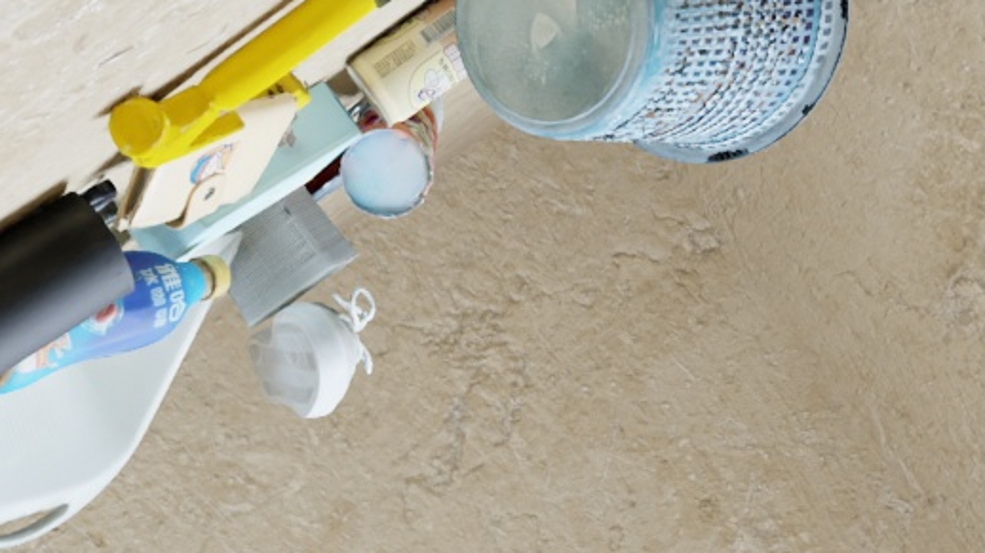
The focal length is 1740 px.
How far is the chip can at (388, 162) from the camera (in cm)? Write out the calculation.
Opposite edges: (432, 108), (356, 208)
Real size across the line of sight ≈ 9.9 cm
Size in pixels = √((432 - 356)² + (208 - 108)²) = 126 px
Depth = focal length × real size / size in pixels = 1740 × 9.9 / 126 = 136.7 cm
